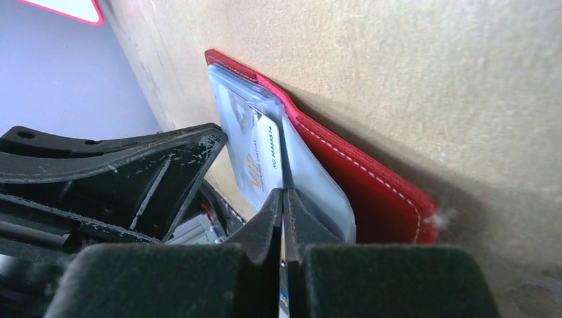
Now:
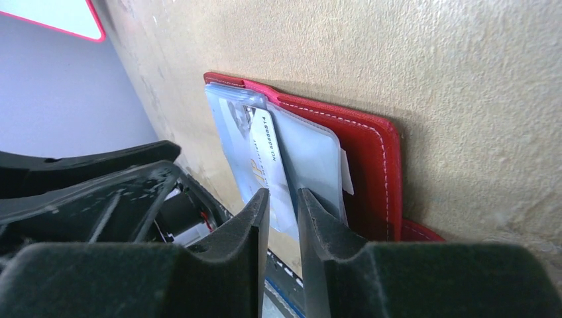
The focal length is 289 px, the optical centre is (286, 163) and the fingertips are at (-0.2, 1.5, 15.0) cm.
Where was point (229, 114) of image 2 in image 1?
[229, 105]
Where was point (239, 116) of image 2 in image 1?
[241, 112]
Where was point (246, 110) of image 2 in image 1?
[250, 111]
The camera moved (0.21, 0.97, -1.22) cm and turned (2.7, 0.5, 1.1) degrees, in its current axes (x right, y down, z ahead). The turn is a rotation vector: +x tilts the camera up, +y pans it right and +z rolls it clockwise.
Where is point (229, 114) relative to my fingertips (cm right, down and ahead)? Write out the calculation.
Match in image 1: (229, 105)
Lens distortion: small
Without the rotation = (229, 105) rotated by (-2.7, -0.5, -1.1) degrees = (226, 120)
Shift in y = 120 − 114 = 6 px, too small to triangulate
Depth ≈ 17.0 cm
Right of the camera = (x − centre x) × depth ÷ focal length = (229 − 286) × 17.0 ÷ 289 = -3.4 cm
Down from the camera = (y − centre y) × depth ÷ focal length = (114 − 163) × 17.0 ÷ 289 = -2.9 cm
From the fingertips = (right, down, depth) − fingertips = (-3.4, -2.9, 17.0) − (-0.2, 1.5, 15.0) = (-3.2, -4.4, 2.0) cm
If I closed now, would that point be between the fingertips? no
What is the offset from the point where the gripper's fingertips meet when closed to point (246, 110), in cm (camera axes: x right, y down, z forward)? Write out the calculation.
Match in image 1: (250, 111)
Lens distortion: small
Without the rotation = (250, 111) rotated by (-2.7, -0.5, -1.1) degrees = (247, 126)
Shift in y = 126 − 110 = 16 px
Pixels from centre = 126 − 163 = -37 px
Depth = (focal length × move down − pixels from centre × move ahead) ÷ shift = (289 × 0.97 − (-37) × (-1.22)) ÷ 16 = (280.33 − 45.14) ÷ 16 = 235.19 ÷ 16 = 14.7 cm
Right of the camera = (x − centre x) × depth ÷ focal length = (246 − 286) × 14.7 ÷ 289 = -2.0 cm
Down from the camera = (y − centre y) × depth ÷ focal length = (110 − 163) × 14.7 ÷ 289 = -2.7 cm
From the fingertips = (right, down, depth) − fingertips = (-2.0, -2.7, 14.7) − (-0.2, 1.5, 15.0) = (-1.8, -4.2, -0.3) cm
If I closed now, would that point be between the fingertips? no
